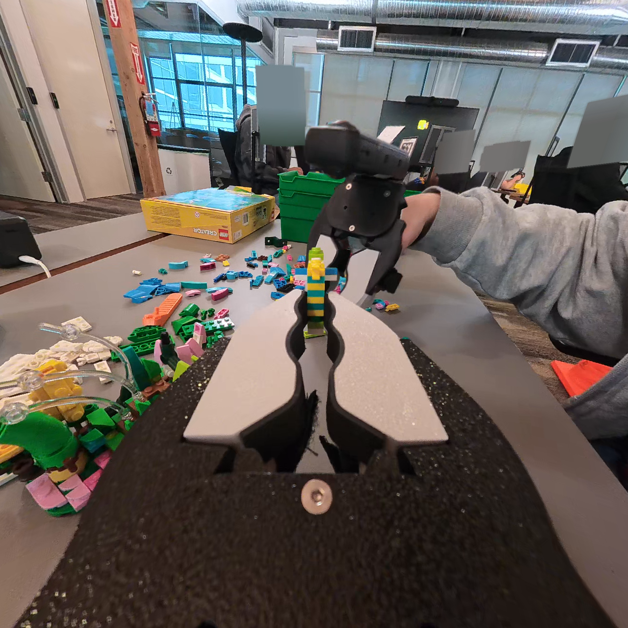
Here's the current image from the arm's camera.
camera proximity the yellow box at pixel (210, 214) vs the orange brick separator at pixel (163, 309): The orange brick separator.
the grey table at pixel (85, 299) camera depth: 303 millimetres.
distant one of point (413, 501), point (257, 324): Point (257, 324).
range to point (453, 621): 37 millimetres.
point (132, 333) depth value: 244 millimetres.
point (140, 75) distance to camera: 2731 millimetres.
